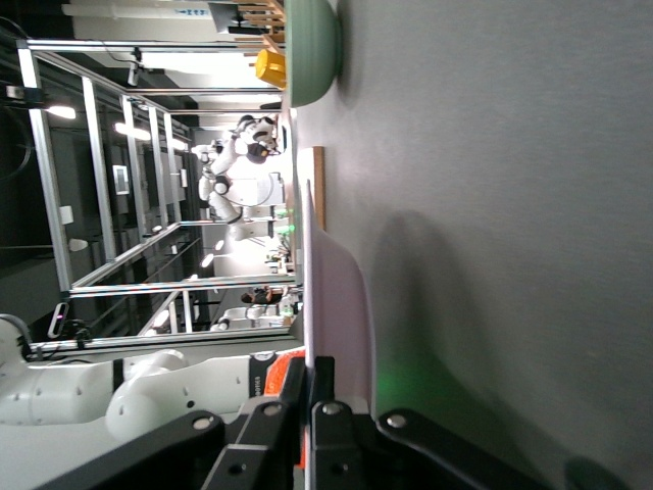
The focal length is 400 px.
How far away from the viewer does the plate at (x=337, y=296) sit?

~17.7 centimetres.

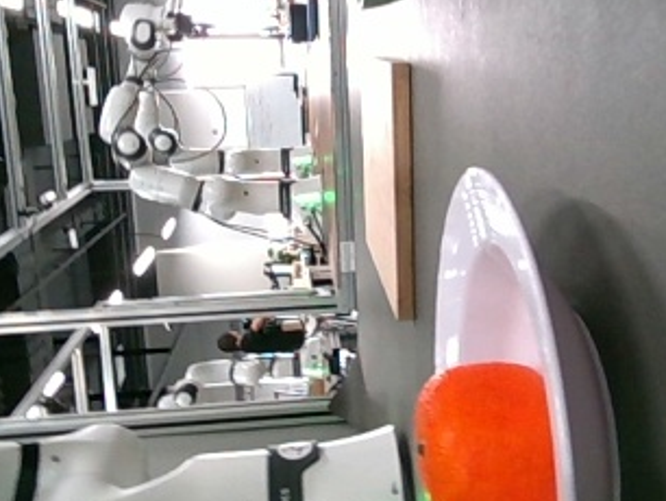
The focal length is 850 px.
How far away from the viewer does the orange at (x=486, y=447) sit?

~31.5 centimetres.

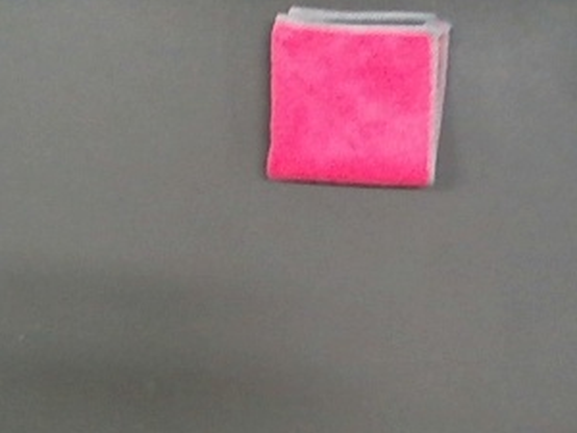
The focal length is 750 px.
How far away from the viewer does pixel (x=391, y=143) sit?

~53.2 centimetres.

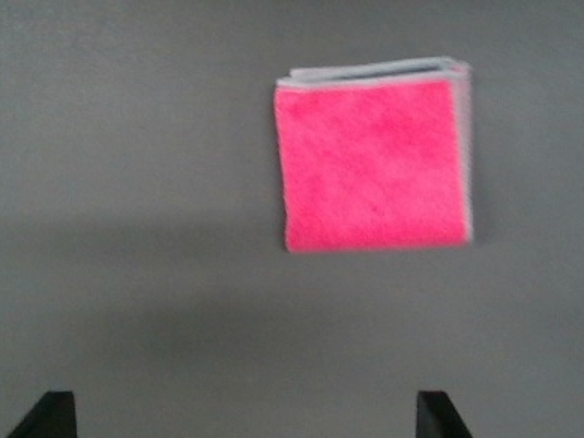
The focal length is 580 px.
How far away from the viewer does the folded pink cloth at (x=376, y=162) sit?

~37.8 centimetres.

